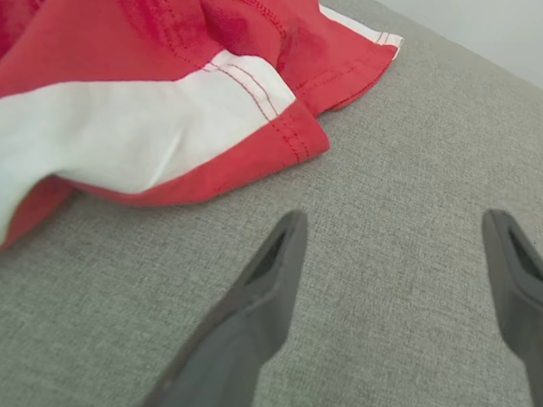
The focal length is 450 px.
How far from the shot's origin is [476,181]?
21.7 cm

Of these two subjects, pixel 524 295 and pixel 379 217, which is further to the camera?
pixel 379 217

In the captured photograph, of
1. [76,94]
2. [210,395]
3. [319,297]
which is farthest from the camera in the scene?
[319,297]

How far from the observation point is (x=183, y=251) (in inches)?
6.51

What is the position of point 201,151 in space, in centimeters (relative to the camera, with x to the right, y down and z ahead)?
(-2.4, -1.9, 16.9)

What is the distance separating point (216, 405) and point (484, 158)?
0.212 meters

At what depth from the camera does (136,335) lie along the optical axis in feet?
0.488

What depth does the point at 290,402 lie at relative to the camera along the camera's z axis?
5.64 inches

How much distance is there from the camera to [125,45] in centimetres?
16.8

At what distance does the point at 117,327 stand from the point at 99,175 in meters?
0.047

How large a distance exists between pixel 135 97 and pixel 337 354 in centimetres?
10.8

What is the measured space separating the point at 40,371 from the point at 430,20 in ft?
1.774

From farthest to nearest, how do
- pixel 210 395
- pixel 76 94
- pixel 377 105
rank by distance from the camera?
pixel 377 105
pixel 76 94
pixel 210 395

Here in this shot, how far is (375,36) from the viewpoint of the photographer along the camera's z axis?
0.290m

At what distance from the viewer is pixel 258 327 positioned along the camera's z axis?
8.2cm

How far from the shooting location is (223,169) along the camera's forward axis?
0.171m

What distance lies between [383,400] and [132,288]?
0.088 meters

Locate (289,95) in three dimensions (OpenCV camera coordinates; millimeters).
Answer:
(7, -44, 185)

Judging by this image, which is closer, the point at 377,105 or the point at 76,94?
the point at 76,94

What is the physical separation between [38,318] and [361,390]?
99mm

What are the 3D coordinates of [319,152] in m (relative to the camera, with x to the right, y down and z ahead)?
(0.020, -0.022, 0.194)

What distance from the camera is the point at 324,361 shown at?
151mm
